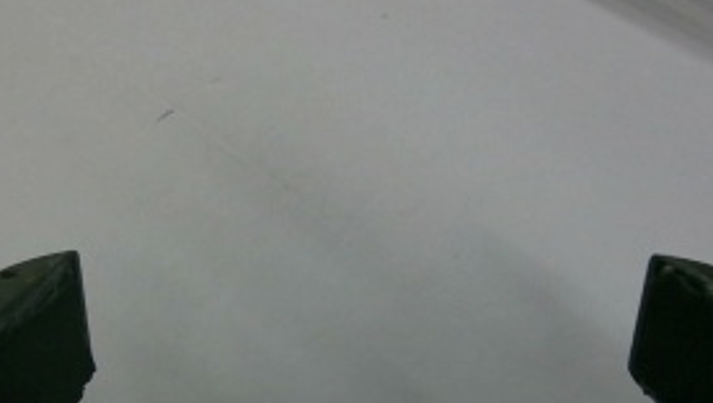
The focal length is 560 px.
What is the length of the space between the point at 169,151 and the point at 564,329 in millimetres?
115

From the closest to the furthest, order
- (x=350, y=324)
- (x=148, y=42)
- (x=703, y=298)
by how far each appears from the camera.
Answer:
(x=703, y=298) → (x=350, y=324) → (x=148, y=42)

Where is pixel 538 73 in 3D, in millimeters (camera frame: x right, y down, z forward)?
(57, -40, 184)

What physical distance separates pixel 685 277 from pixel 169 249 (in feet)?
0.368

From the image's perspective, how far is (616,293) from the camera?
150mm

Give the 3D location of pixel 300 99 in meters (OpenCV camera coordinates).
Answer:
(-0.017, -0.030, 0.170)

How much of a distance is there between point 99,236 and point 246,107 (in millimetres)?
56

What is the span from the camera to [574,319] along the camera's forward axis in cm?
14.5

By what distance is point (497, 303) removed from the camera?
145 mm

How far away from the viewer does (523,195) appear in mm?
162

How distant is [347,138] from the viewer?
16.5cm

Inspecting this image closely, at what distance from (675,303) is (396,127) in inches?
3.90

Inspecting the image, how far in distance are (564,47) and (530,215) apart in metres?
0.066

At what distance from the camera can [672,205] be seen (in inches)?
6.51

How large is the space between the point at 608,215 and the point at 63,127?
156 mm

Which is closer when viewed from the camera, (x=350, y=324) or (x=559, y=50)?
(x=350, y=324)

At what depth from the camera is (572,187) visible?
0.540ft

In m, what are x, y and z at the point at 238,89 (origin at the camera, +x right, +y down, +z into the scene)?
(-0.036, -0.034, 0.169)

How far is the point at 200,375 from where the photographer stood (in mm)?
127

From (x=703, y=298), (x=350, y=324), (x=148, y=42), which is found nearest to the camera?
(x=703, y=298)

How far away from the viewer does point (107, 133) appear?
0.157m

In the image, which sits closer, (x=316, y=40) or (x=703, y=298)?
(x=703, y=298)

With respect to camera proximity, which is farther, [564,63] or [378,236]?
[564,63]
